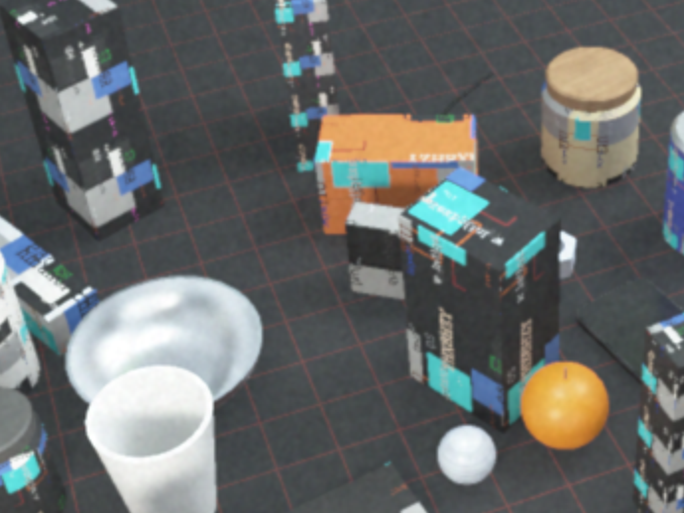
Prompt: Is the gap between the camera and the box at x=387, y=159 smaller than 0.8 m?
A: Yes B: No
Response: B

Prompt: what is distance of the cup at x=151, y=428 to the camera
A: 1.88 m B: 0.98 m
Response: B

Prompt: How far from the camera would you say the jar at x=0, y=466 is?
A: 0.50 m B: 0.93 m
Response: B

Prompt: How far is it from the jar at x=0, y=466 over to the box at x=387, y=159?
A: 0.19 m B: 0.80 m C: 0.38 m D: 1.65 m
Response: C

Prompt: How far away does the surface at x=639, y=452 sit from the point where this was shot?
A: 1.64 m B: 0.92 m
Response: B

